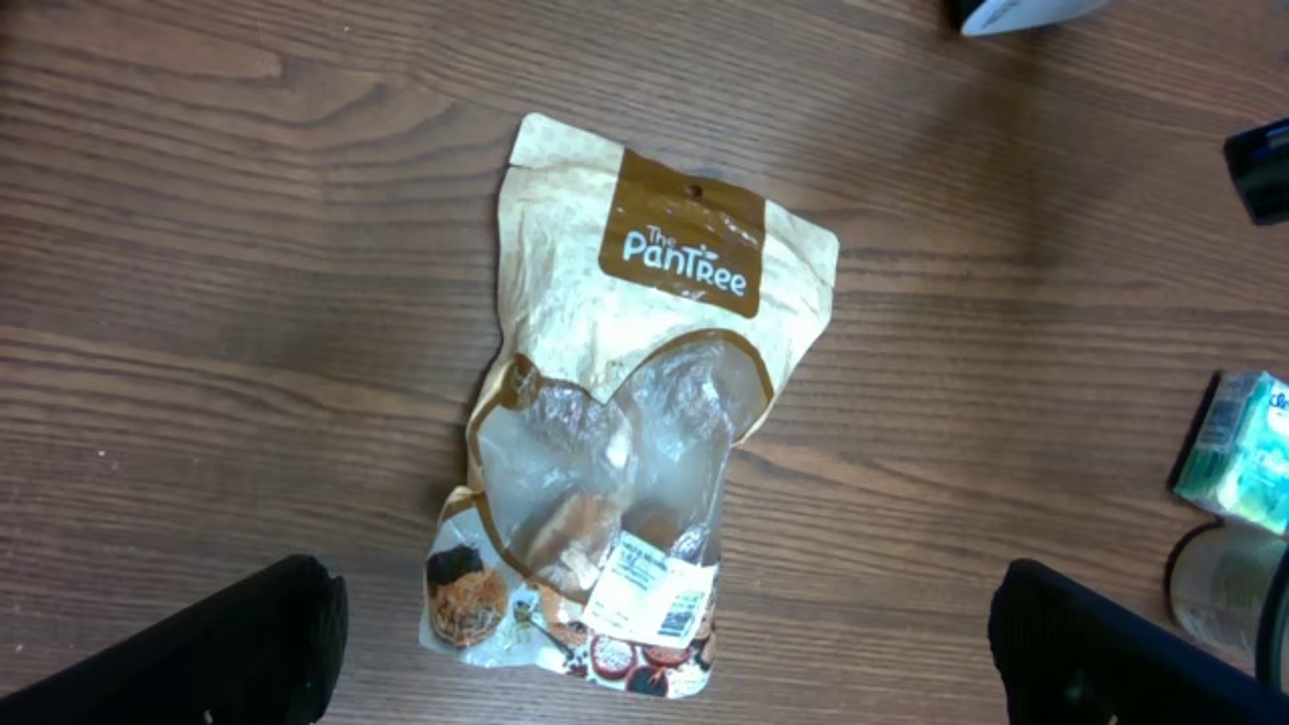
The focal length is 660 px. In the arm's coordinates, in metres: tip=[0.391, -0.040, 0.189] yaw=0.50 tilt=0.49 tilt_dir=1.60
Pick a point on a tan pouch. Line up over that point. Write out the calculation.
Tan pouch: pixel (665, 280)
Where the gripper would land: (542, 436)
Gap right in the picture ≈ 0.048 m
Gap up in the picture ≈ 0.063 m
Picture right, in the arm's axes = (cos(yaw), sin(yaw)) = (cos(0.50), sin(0.50)) = (0.878, 0.479)
Picture up, in the arm's axes = (-sin(yaw), cos(yaw)) = (-0.479, 0.878)
Move = gap right · picture right + gap up · picture up = 0.048 · (0.878, 0.479) + 0.063 · (-0.479, 0.878) = (0.012, 0.078) m
Target = tip + move = (0.391, -0.040) + (0.012, 0.078) = (0.403, 0.038) m
Distance to move = √(0.012² + 0.078²) = 0.079 m
Lined up before moving (within 0.02 m)? 0.079 ≥ 0.02, so no
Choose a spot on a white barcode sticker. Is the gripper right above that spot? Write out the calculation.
White barcode sticker: pixel (651, 593)
Where the gripper would land: (542, 436)
Gap right in the picture ≈ 0.044 m
Gap up in the picture ≈ -0.064 m
Picture right, in the arm's axes = (cos(yaw), sin(yaw)) = (cos(0.50), sin(0.50)) = (0.878, 0.479)
Picture up, in the arm's axes = (-sin(yaw), cos(yaw)) = (-0.479, 0.878)
Move = gap right · picture right + gap up · picture up = 0.044 · (0.878, 0.479) + (-0.064) · (-0.479, 0.878) = (0.069, -0.035) m
Target = tip + move = (0.391, -0.040) + (0.069, -0.035) = (0.460, -0.075) m
Distance to move = √(0.069² + (-0.035)²) = 0.077 m
Lined up (within 0.02 m)? 0.077 ≥ 0.02, so no
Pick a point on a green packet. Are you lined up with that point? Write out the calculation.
Green packet: pixel (1233, 482)
Where the gripper would land: (542, 436)
Gap right in the picture ≈ 0.360 m
Gap up in the picture ≈ -0.031 m
Picture right, in the arm's axes = (cos(yaw), sin(yaw)) = (cos(0.50), sin(0.50)) = (0.878, 0.479)
Picture up, in the arm's axes = (-sin(yaw), cos(yaw)) = (-0.479, 0.878)
Move = gap right · picture right + gap up · picture up = 0.360 · (0.878, 0.479) + (-0.031) · (-0.479, 0.878) = (0.331, 0.145) m
Target = tip + move = (0.391, -0.040) + (0.331, 0.145) = (0.722, 0.105) m
Distance to move = √(0.331² + 0.145²) = 0.361 m
Lined up (within 0.02 m)? 0.361 ≥ 0.02, so no
